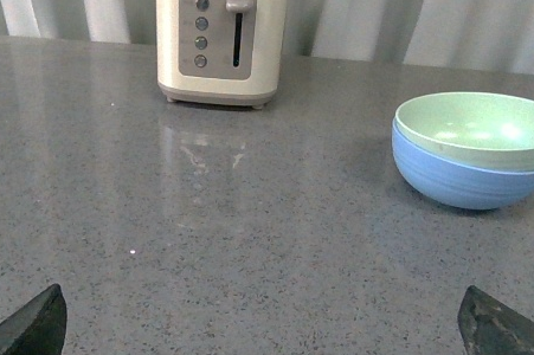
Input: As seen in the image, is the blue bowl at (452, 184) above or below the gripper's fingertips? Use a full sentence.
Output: The blue bowl at (452, 184) appears above the gripper's fingertips in the image.
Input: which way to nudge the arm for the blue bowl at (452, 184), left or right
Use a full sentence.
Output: The side of the gripper that the blue bowl at (452, 184) is on is the right.
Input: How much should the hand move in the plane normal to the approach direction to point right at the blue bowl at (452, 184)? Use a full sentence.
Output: To line the gripper up with the blue bowl at (452, 184) in its own frame, it should move 18.0 cm right and 10.3 cm down.
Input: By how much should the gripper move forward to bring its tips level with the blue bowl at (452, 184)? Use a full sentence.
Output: The fingertips would come level with the blue bowl at (452, 184) after a forward move of 25.2 cm.
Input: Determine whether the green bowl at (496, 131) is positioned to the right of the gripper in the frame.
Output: Yes.
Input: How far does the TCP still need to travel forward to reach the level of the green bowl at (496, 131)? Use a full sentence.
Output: The approach depth from the fingertips to the green bowl at (496, 131) is about 33.6 cm.
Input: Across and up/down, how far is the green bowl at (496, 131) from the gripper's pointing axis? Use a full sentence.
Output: In the gripper's frame, pointing the fingers straight at the green bowl at (496, 131) calls for a shift of 25.7 cm right and 9.2 cm down.
